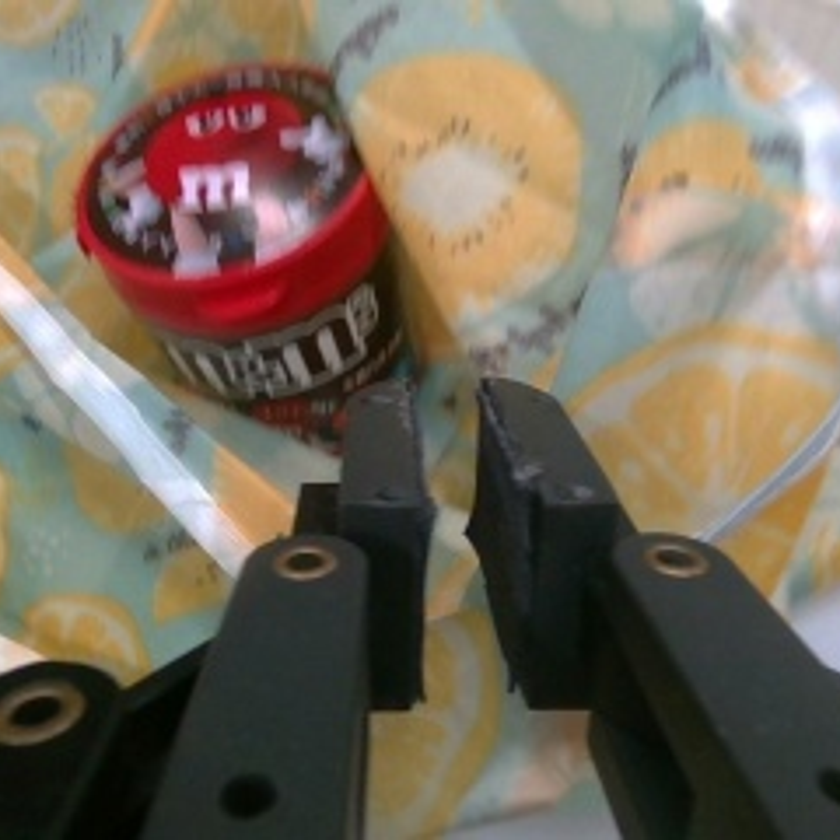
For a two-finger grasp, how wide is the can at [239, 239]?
0.052 meters

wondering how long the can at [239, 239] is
0.082 meters

